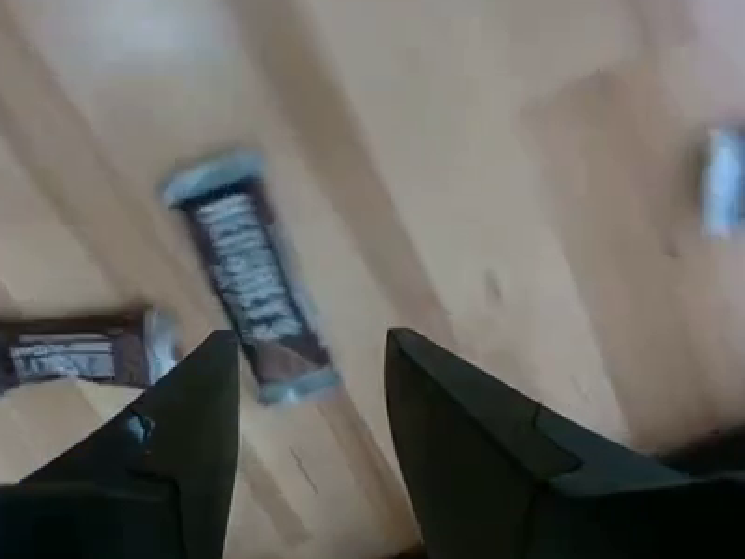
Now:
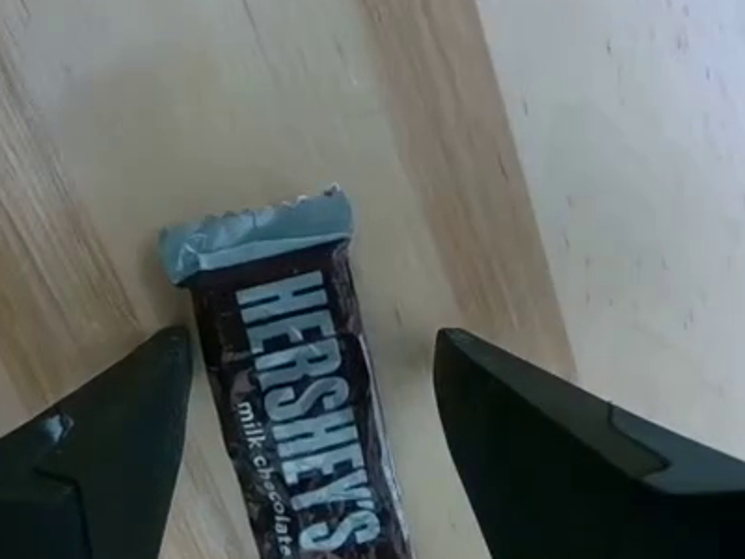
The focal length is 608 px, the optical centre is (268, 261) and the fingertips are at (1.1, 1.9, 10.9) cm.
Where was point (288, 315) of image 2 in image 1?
[230, 217]
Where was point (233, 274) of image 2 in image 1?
[200, 199]
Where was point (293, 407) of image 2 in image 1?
[242, 265]
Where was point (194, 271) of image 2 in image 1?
[180, 199]
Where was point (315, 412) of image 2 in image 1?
[254, 268]
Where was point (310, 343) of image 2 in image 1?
[243, 231]
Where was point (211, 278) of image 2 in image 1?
[189, 202]
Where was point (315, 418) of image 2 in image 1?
[255, 271]
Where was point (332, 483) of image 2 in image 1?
[268, 304]
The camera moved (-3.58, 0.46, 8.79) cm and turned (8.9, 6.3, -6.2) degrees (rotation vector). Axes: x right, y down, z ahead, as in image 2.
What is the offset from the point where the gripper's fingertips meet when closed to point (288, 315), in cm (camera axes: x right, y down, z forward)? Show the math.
Same point in image 1: (230, 217)
Lens distortion: small
Without the rotation = (230, 217) rotated by (-8.9, -6.3, 6.2) degrees = (162, 304)
Disparity in x = 162 - 288 = -126 px
Pixels from centre = 162 - 268 = -106 px
Depth = (focal length * move right - pixels from centre * move ahead) / disparity = (608 * (-3.58) - (-106) * 8.79) / (-126) = (-2176.64 - (-931.74)) / (-126) = -1244.9 / (-126) = 9.9 cm
Right of the camera = (x - centre x) * depth / focal length = (288 - 268) * 9.9 / 608 = 0.3 cm
Down from the camera = (y - centre y) * depth / focal length = (315 - 261) * 9.9 / 608 = 0.9 cm
From the fingertips = (right, down, depth) - fingertips = (0.3, 0.9, 9.9) - (1.1, 1.9, 10.9) = (-0.8, -1.0, -1.0) cm
Between the fingers? maybe
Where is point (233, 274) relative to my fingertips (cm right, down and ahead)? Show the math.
Same point in image 1: (200, 199)
Lens distortion: small
Without the rotation = (200, 199) rotated by (-8.9, -6.3, 6.2) degrees = (134, 283)
Disparity in x = 134 - 233 = -99 px
Pixels from centre = 134 - 268 = -134 px
Depth = (focal length * move right - pixels from centre * move ahead) / disparity = (608 * (-3.58) - (-134) * 8.79) / (-99) = (-2176.64 - (-1177.86)) / (-99) = -998.78 / (-99) = 10.1 cm
Right of the camera = (x - centre x) * depth / focal length = (233 - 268) * 10.1 / 608 = -0.6 cm
Down from the camera = (y - centre y) * depth / focal length = (274 - 261) * 10.1 / 608 = 0.2 cm
From the fingertips = (right, down, depth) - fingertips = (-0.6, 0.2, 10.1) - (1.1, 1.9, 10.9) = (-1.7, -1.7, -0.8) cm
Between the fingers? maybe
